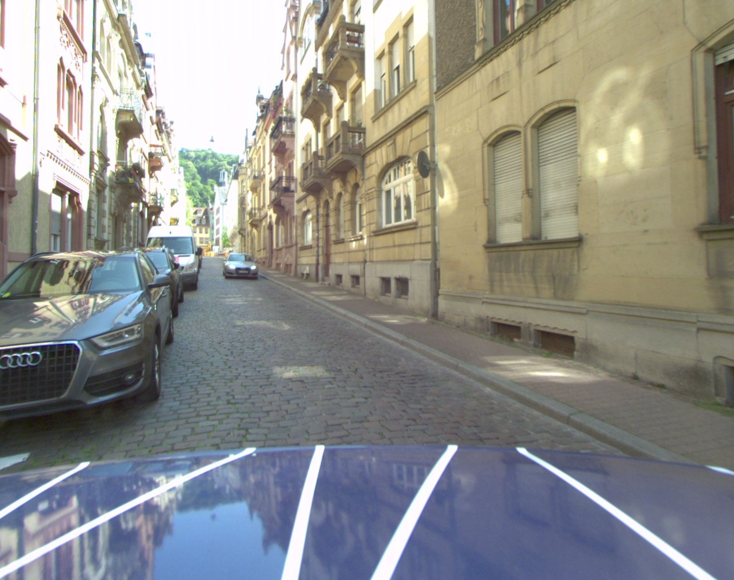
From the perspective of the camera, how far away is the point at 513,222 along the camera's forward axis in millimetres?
6952

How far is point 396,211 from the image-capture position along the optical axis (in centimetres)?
1208

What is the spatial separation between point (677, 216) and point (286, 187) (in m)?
21.6

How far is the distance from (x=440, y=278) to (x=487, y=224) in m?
1.85

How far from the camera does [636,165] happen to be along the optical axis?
4.83 metres

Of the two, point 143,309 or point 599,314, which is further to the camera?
point 599,314

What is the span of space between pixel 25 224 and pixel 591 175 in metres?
11.4

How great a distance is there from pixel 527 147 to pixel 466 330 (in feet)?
11.3

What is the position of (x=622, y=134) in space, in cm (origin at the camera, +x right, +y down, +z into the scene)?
(303, -188, 495)

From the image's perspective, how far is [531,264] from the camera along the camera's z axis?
6.41m

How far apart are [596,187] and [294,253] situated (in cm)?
1788

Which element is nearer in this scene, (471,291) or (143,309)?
(143,309)

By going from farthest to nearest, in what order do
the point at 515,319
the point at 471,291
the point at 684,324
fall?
1. the point at 471,291
2. the point at 515,319
3. the point at 684,324

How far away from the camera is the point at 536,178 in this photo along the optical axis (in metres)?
6.25

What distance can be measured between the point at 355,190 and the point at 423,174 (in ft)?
18.7

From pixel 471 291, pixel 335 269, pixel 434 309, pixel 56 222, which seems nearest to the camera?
pixel 471 291

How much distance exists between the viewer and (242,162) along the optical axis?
5383cm

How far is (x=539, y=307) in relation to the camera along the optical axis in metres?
6.28

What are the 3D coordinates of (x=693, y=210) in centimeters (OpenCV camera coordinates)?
(330, -84, 440)

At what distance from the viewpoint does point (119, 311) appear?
374 centimetres

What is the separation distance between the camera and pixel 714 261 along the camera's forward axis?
4.30 metres

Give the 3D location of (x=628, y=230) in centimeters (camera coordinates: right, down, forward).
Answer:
(305, -73, 502)

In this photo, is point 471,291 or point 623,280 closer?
point 623,280
